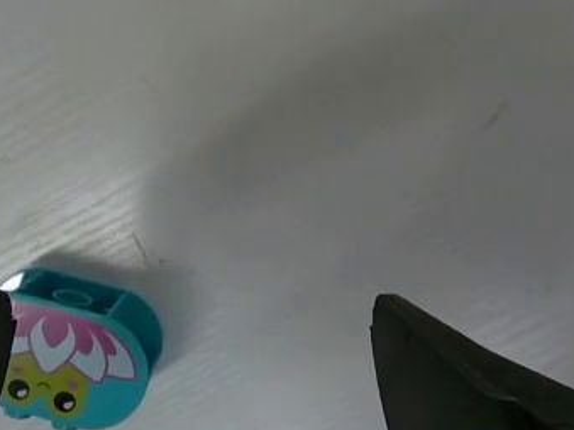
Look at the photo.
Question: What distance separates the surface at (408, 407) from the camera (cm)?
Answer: 12.5 cm

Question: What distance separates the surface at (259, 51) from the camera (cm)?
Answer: 21.6 cm

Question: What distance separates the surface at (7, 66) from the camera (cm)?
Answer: 21.4 cm

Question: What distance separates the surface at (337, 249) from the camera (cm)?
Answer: 22.7 cm

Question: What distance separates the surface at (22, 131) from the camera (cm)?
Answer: 21.7 cm

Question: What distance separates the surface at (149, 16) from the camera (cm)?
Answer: 21.3 cm

